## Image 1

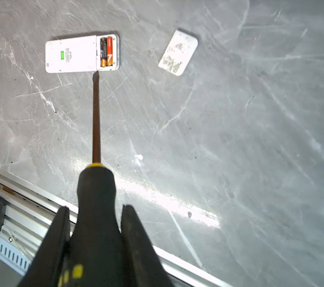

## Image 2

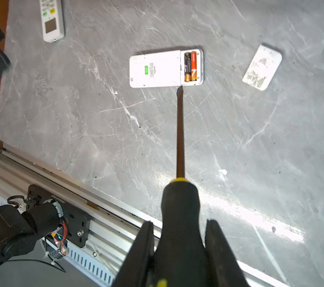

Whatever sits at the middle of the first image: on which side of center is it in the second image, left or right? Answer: Right.
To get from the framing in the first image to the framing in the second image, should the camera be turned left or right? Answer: Left.
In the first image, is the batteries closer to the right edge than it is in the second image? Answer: No.
